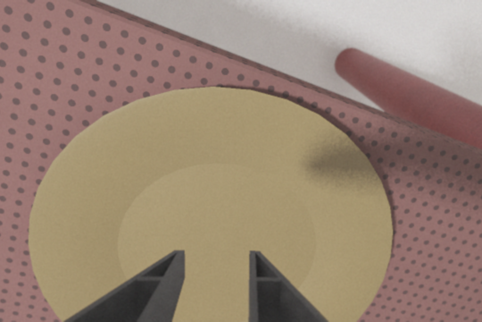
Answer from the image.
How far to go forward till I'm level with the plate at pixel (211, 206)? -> The along-axis distance from the fingertips to the plate works out to 0.131 m.
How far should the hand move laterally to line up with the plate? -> Seen from the wrist camera, the plate is offset from the fingertips by 0.016 m left.
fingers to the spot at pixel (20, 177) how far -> From the end effector fingertips to the spot at pixel (20, 177) it is 0.183 m.
